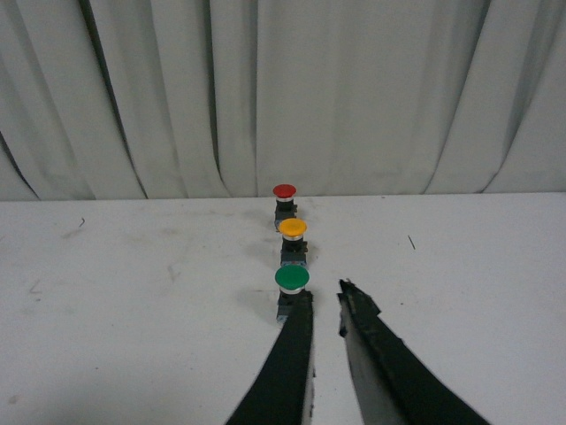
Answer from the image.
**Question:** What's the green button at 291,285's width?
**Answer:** about 3.8 cm

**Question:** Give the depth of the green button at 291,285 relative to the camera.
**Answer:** about 38.6 cm

